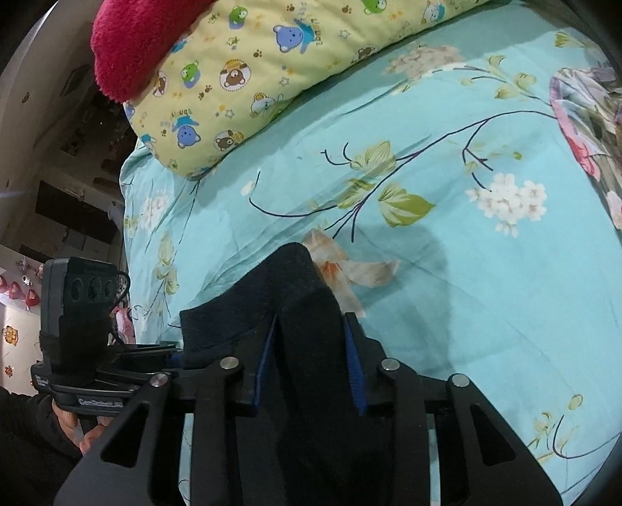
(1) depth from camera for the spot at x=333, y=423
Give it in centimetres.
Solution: 10.0
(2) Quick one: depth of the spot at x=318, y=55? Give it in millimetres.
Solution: 143
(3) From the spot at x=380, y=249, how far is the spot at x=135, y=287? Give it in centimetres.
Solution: 35.7
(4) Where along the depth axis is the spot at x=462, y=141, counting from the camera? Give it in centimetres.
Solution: 10.7
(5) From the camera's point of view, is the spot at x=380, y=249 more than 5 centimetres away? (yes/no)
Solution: yes
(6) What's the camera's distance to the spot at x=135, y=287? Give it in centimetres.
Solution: 29.8
